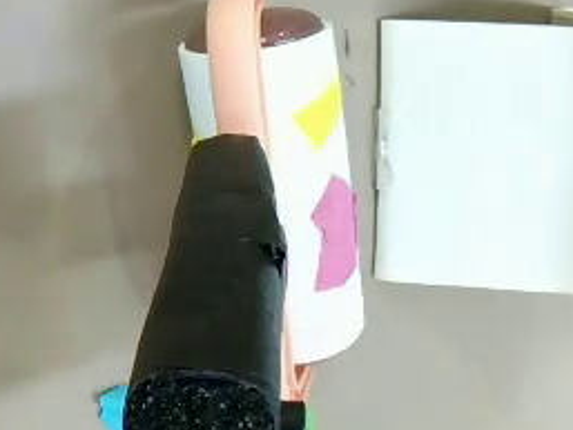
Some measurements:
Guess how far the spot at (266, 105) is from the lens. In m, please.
0.200 meters

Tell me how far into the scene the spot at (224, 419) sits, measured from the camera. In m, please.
0.102 meters

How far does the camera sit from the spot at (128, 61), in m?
0.233 meters

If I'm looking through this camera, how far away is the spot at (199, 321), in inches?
4.4 inches

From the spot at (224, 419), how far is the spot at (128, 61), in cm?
15.4 centimeters

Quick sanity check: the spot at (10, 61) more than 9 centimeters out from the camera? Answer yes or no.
Yes

